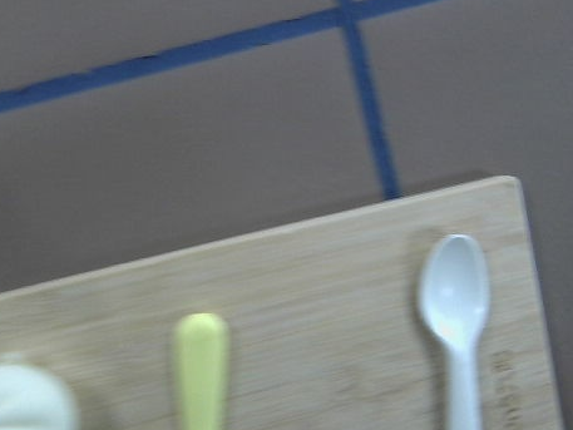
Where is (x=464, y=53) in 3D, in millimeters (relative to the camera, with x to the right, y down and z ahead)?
(93, -85, 311)

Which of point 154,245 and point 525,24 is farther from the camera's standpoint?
point 525,24

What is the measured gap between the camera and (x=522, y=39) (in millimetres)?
316

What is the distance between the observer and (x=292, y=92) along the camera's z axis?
0.297m

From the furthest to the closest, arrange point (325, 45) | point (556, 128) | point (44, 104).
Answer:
1. point (556, 128)
2. point (325, 45)
3. point (44, 104)

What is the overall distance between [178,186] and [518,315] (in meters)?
0.184

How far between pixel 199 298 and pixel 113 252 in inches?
1.93

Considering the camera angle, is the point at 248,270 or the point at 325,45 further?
the point at 325,45

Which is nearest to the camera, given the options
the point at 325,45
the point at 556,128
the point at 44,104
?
the point at 44,104

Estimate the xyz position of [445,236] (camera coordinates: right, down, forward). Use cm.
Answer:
(7.9, 1.1, 29.4)

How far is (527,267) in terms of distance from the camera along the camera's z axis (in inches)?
11.86

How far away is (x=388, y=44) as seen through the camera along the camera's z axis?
30.5cm

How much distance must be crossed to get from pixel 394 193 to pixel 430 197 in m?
0.021

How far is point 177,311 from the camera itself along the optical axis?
0.273 m

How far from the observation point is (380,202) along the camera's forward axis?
30.5cm

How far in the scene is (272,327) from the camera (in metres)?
0.281

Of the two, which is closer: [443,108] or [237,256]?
[237,256]

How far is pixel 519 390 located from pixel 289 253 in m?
0.139

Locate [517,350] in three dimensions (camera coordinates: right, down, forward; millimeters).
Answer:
(117, 69, 301)

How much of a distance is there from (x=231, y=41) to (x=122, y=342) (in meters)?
0.156

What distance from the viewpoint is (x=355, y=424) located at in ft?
0.946

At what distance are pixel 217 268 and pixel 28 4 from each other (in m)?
0.156

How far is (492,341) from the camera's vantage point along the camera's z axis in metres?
0.299
